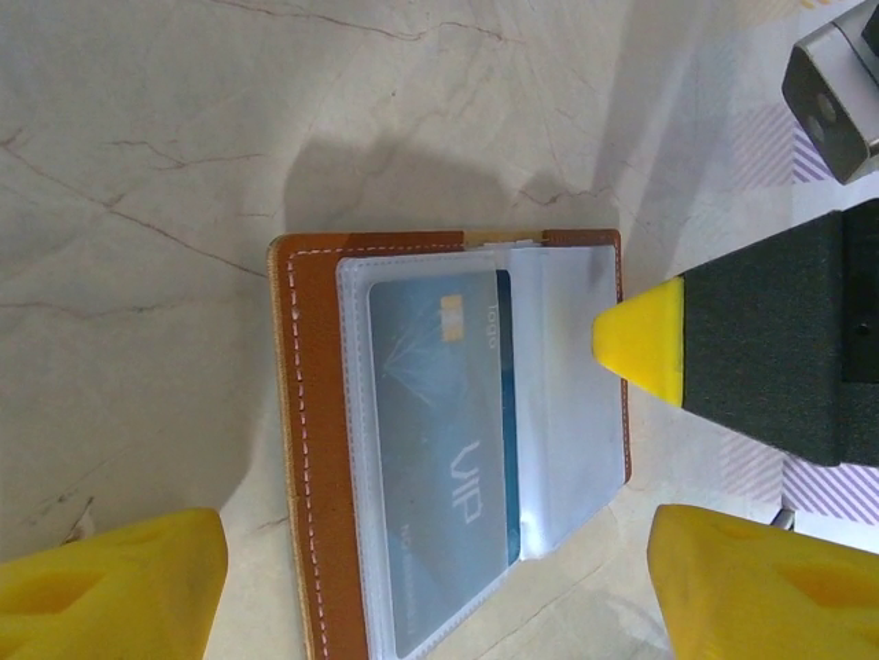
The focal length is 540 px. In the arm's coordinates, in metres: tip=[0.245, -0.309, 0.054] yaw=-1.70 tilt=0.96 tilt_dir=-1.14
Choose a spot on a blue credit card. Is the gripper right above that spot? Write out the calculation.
Blue credit card: at (441, 329)
Spot straight below the gripper: (336, 505)
Error right in the picture: about 0.029 m
Error up in the picture: about 0.035 m
Picture right, in the arm's axes = (cos(yaw), sin(yaw)) = (cos(-1.70), sin(-1.70)) = (-0.129, -0.992)
Picture up, in the arm's axes = (-sin(yaw), cos(yaw)) = (0.992, -0.129)
Move = error right * picture right + error up * picture up = 0.029 * (-0.129, -0.992) + 0.035 * (0.992, -0.129) = (0.031, -0.033) m
Target = tip + move = (0.245, -0.309) + (0.031, -0.033) = (0.276, -0.342) m
Distance to move = sqrt(0.031^2 + (-0.033)^2) = 0.045 m
Lined up (within 0.02 m)? 0.045 >= 0.02, so no
